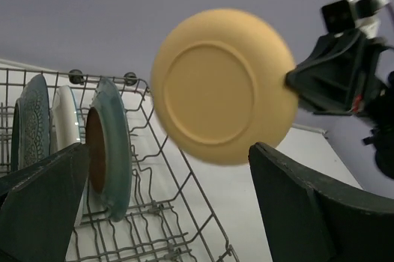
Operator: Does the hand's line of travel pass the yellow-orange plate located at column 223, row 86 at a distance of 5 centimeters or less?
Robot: no
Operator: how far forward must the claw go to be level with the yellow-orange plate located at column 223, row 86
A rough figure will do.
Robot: 15 centimeters
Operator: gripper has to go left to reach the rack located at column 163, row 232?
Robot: yes
